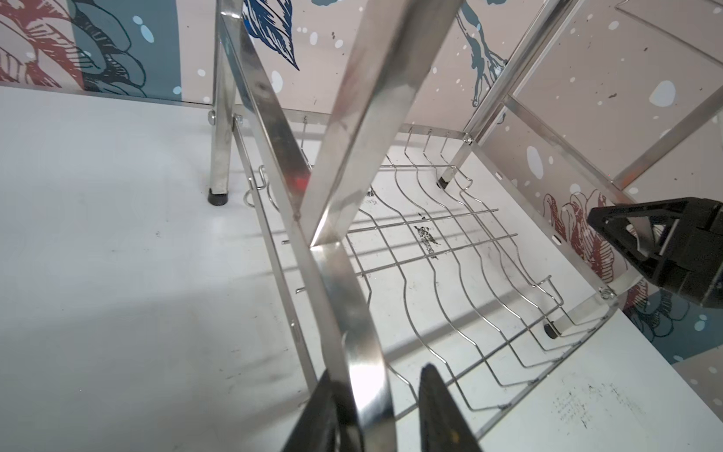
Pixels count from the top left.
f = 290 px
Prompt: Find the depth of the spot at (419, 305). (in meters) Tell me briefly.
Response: I'd say 0.286m.

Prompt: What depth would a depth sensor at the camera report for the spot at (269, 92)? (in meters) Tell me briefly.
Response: The camera is 0.136m from the spot at (269, 92).

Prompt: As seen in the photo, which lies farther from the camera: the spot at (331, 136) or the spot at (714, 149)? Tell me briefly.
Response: The farther one is the spot at (714, 149).

